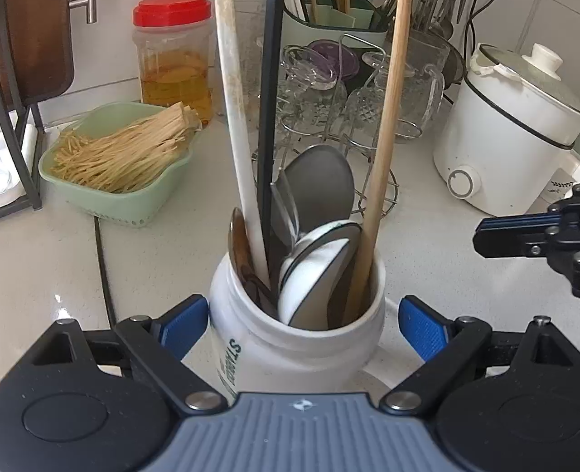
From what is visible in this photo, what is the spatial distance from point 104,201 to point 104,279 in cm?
6.4

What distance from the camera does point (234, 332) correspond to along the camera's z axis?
0.132m

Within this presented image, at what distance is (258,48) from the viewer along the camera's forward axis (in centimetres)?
34.2

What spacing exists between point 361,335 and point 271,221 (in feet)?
0.184

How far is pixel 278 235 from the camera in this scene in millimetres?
134

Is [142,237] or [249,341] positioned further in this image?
[142,237]

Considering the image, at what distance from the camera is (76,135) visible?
0.924 feet

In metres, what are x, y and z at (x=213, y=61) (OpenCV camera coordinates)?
(-0.096, -0.212, 0.376)

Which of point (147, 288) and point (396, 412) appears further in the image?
point (147, 288)

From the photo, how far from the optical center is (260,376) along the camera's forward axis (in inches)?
5.29

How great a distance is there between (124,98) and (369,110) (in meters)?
0.329

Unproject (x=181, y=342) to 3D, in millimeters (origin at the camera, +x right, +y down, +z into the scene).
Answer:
(-38, 37, 112)

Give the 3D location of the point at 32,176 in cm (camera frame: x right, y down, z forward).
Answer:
(-27.9, -6.0, 29.1)

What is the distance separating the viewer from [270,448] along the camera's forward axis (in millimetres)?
49

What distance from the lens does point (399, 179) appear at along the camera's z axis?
15.65 inches

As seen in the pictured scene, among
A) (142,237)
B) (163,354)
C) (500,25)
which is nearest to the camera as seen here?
(163,354)

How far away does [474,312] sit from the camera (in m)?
0.283

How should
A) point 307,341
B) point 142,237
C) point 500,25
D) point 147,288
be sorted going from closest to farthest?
point 307,341 → point 147,288 → point 142,237 → point 500,25

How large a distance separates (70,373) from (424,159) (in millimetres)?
463

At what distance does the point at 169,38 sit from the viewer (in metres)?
0.308

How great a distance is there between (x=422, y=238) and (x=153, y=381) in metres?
0.316

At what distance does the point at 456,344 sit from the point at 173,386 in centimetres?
7.0

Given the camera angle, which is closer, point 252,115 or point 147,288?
point 147,288
